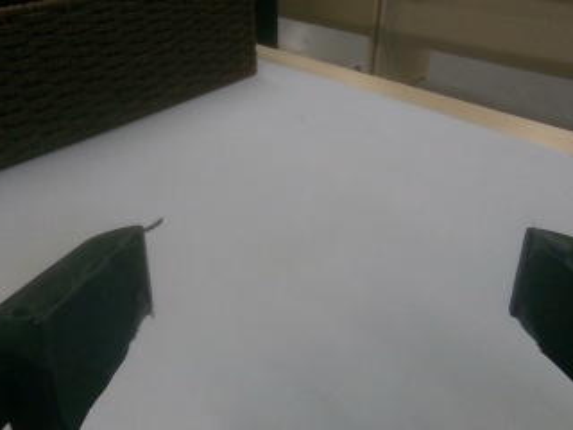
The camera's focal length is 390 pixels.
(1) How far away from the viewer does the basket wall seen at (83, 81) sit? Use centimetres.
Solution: 36.4
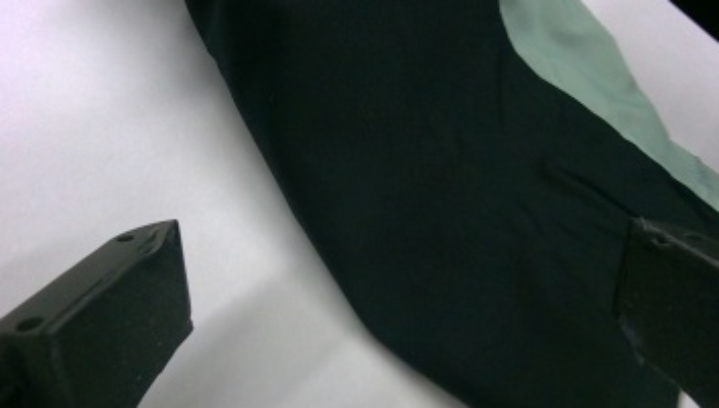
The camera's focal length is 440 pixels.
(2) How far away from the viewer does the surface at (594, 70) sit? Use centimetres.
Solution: 26.5
